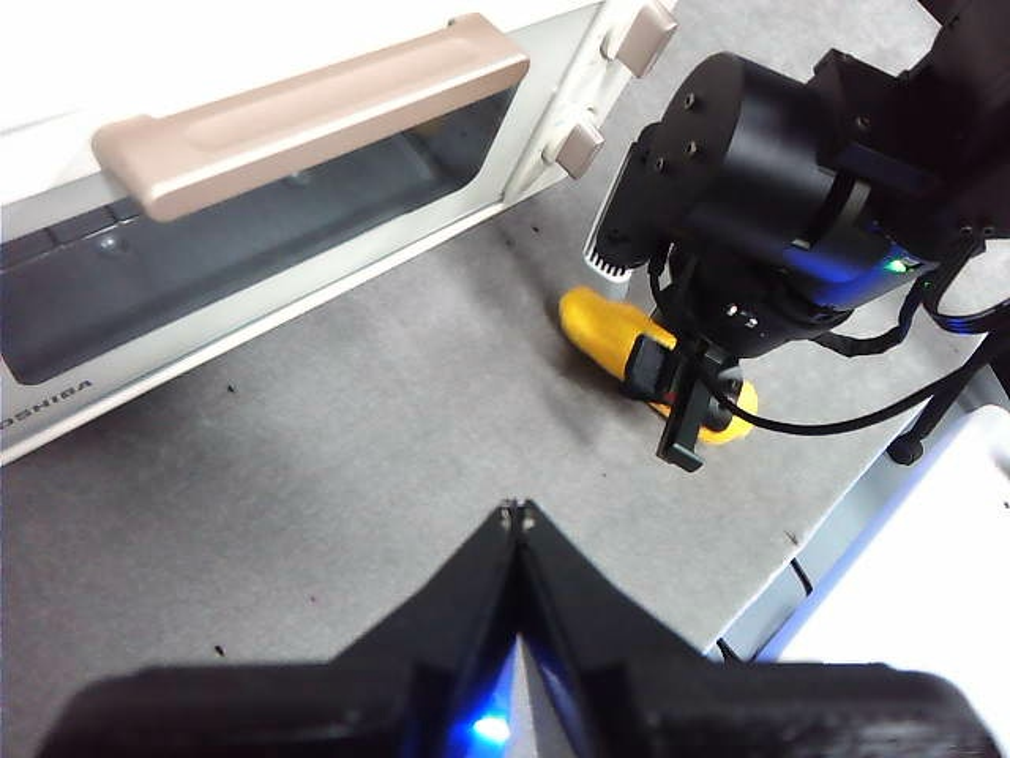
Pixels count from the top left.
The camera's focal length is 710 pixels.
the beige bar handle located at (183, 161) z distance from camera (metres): 0.180
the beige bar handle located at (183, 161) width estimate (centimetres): 2.5
